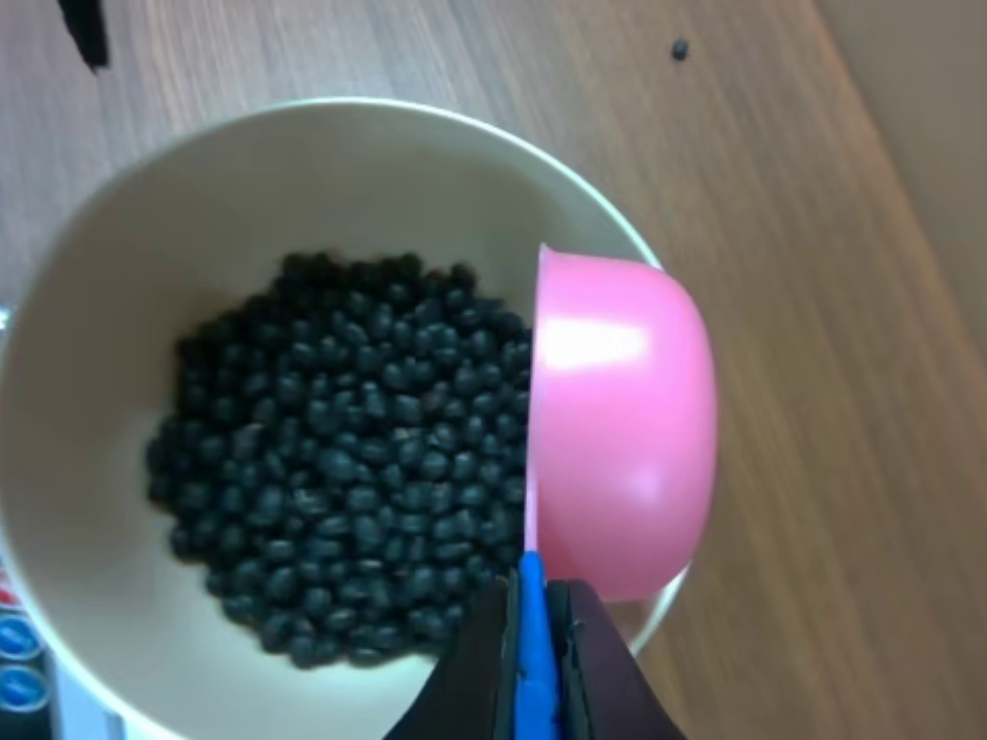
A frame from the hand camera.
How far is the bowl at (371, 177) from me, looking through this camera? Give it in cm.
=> 20.2 cm.
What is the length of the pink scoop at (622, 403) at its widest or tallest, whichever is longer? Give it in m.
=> 0.068 m.
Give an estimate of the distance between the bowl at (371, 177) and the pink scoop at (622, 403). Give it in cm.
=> 12.2 cm.
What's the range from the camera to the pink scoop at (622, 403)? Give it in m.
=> 0.122 m.
